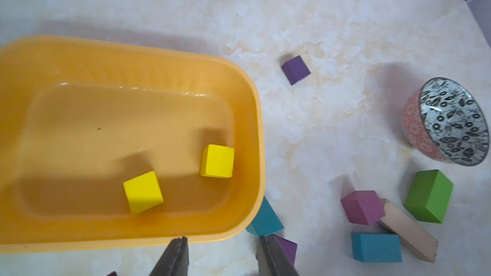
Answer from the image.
- Poking the orange tub at (x=80, y=114) so it moves toward the image's vertical centre line: left or right side?
= left
- The tan wooden block at (x=397, y=222) would end up on which side, left or right, if the picture were turned through 180°?
= left
- If the photo were cut vertically halfway between the yellow cube at (x=142, y=187) and the tan wooden block at (x=397, y=222), would the yellow cube at (x=142, y=187) be on the left or right piece?
= left
